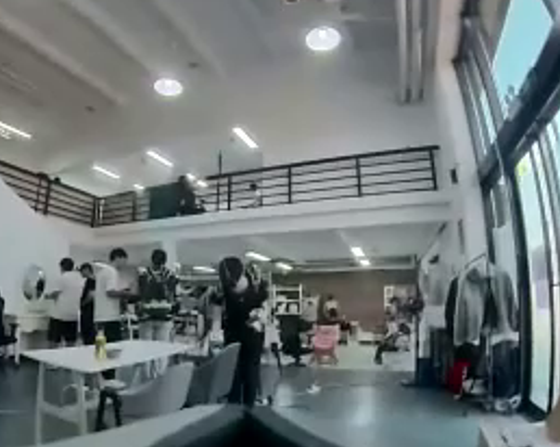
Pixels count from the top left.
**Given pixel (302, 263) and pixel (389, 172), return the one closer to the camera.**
Should be pixel (389, 172).

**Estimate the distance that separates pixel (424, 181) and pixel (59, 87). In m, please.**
It comes to 7.30 m.

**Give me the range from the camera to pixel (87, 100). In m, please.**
It's roughly 6.28 m from the lens.

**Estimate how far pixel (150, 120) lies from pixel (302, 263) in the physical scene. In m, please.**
Straight line: 4.51 m.

